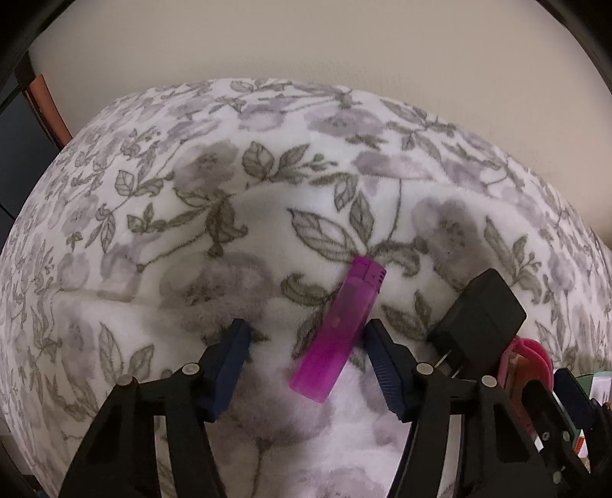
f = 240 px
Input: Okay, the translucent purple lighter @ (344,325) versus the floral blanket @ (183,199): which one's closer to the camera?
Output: the translucent purple lighter
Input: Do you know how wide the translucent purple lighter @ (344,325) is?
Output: 2.2 cm
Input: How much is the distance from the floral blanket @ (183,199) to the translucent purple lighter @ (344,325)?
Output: 14.8 cm
